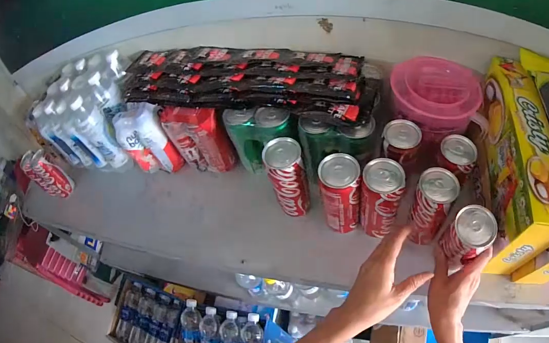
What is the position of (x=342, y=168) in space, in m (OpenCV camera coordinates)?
(0.088, -0.004, 0.402)

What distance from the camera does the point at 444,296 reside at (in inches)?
12.83

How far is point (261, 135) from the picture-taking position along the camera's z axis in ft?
1.63

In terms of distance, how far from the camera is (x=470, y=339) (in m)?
0.89

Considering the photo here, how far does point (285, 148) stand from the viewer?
0.43 m

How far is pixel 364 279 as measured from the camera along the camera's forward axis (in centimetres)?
35.0

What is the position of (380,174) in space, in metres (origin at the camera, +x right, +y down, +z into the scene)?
(0.132, 0.002, 0.380)

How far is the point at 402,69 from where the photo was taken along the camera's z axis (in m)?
0.44

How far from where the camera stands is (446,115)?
0.41m

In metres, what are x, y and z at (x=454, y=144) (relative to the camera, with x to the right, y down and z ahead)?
(0.244, -0.044, 0.384)

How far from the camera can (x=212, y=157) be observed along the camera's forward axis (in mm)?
561

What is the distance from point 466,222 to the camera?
0.31 meters
